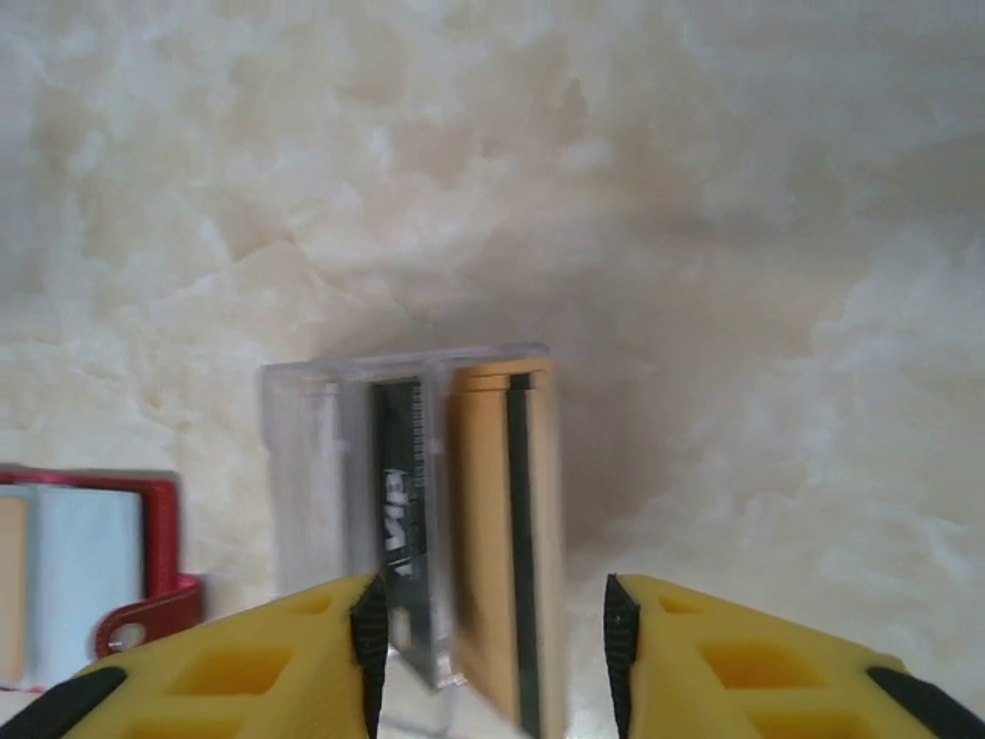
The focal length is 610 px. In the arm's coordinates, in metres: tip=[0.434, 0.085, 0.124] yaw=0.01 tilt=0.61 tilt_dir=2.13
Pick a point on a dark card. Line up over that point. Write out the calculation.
Dark card: at (399, 493)
Spot straight below the gripper: (613, 502)
Offset right in the picture ~ -0.056 m
Offset up in the picture ~ 0.007 m
Picture right, in the arm's axes = (cos(yaw), sin(yaw)) = (cos(0.01), sin(0.01)) = (1.000, 0.010)
Picture up, in the arm's axes = (-sin(yaw), cos(yaw)) = (-0.010, 1.000)
Move = offset right * picture right + offset up * picture up = -0.056 * (1.000, 0.010) + 0.007 * (-0.010, 1.000) = (-0.056, 0.006) m
Goal = tip + move = (0.434, 0.085) + (-0.056, 0.006) = (0.378, 0.091) m
Distance to move = sqrt((-0.056)**2 + 0.006**2) = 0.056 m
Lined up before moving (within 0.02 m)? 0.056 >= 0.02, so no
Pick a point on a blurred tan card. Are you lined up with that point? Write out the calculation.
Blurred tan card: at (491, 524)
Spot straight below the gripper: (613, 502)
Offset right in the picture ~ -0.023 m
Offset up in the picture ~ 0.001 m
Picture right, in the arm's axes = (cos(yaw), sin(yaw)) = (cos(0.01), sin(0.01)) = (1.000, 0.010)
Picture up, in the arm's axes = (-sin(yaw), cos(yaw)) = (-0.010, 1.000)
Move = offset right * picture right + offset up * picture up = -0.023 * (1.000, 0.010) + 0.001 * (-0.010, 1.000) = (-0.023, 0.001) m
Goal = tip + move = (0.434, 0.085) + (-0.023, 0.001) = (0.411, 0.086) m
Distance to move = sqrt((-0.023)**2 + 0.001**2) = 0.023 m
Lined up (within 0.02 m)? 0.023 >= 0.02, so no
